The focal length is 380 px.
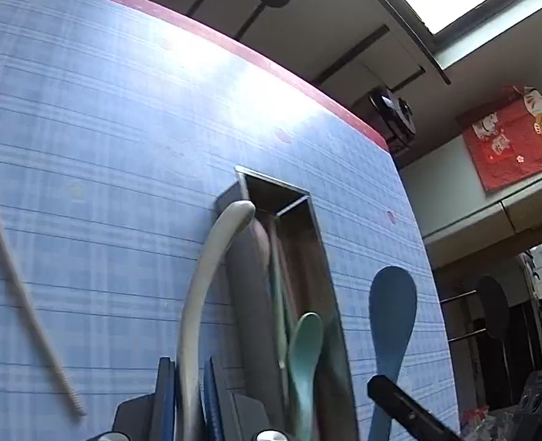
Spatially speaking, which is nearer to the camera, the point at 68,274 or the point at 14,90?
the point at 68,274

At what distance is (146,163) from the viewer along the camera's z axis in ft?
1.019

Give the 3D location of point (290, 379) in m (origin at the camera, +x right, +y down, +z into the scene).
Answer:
(0.020, 0.130, 0.295)

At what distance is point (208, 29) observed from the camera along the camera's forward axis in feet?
1.688

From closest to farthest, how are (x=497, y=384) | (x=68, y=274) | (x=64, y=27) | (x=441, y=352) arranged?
1. (x=68, y=274)
2. (x=64, y=27)
3. (x=441, y=352)
4. (x=497, y=384)

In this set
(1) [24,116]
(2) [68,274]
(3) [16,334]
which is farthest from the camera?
(1) [24,116]

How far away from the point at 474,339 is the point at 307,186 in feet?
11.741

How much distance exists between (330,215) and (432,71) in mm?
1549

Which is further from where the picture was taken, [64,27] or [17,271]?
[64,27]

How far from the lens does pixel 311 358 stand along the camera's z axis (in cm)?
32.1

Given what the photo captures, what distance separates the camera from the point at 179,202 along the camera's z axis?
31.6cm

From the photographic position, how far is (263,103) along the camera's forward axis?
1.660 feet

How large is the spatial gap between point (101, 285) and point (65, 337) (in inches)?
1.78

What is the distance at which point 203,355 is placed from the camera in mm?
266

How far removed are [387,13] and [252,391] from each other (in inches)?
59.72

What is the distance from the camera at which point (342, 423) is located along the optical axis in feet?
1.008

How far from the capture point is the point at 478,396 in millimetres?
3028

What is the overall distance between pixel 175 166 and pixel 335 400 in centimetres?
26.1

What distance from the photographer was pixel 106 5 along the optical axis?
0.379 metres

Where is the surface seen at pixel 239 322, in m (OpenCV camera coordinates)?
(-0.026, 0.085, 0.309)

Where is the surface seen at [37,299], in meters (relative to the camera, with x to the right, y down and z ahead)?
(-0.143, 0.046, 0.196)

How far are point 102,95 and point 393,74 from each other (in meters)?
1.633

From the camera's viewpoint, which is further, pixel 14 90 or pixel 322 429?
pixel 322 429
